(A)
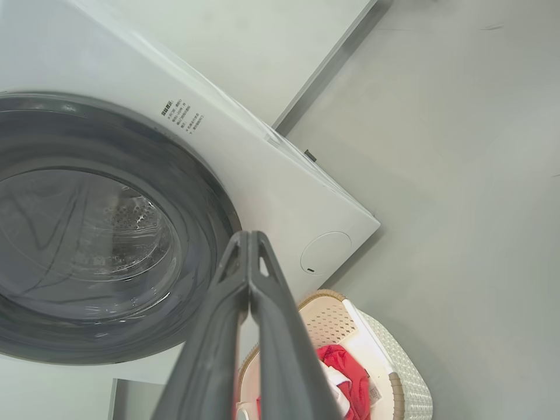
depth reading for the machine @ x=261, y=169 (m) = 0.432
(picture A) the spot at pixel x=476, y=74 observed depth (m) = 0.587
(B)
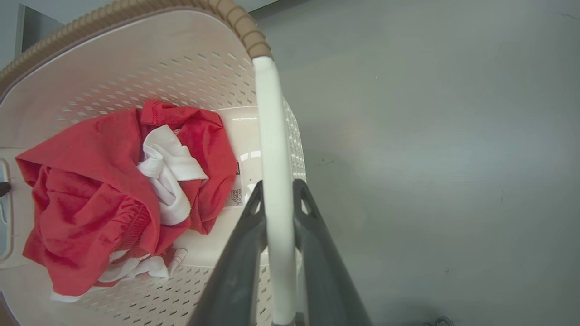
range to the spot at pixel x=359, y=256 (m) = 0.324
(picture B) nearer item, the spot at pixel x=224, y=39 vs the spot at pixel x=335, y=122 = spot at pixel x=224, y=39
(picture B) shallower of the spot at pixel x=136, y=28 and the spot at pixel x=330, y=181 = spot at pixel x=136, y=28
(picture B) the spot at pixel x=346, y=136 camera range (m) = 0.331
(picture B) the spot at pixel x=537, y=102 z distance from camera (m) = 0.260
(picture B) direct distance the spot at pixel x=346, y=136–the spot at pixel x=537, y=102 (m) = 0.234
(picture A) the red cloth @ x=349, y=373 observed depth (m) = 0.459
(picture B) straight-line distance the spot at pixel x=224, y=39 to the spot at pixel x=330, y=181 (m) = 0.241
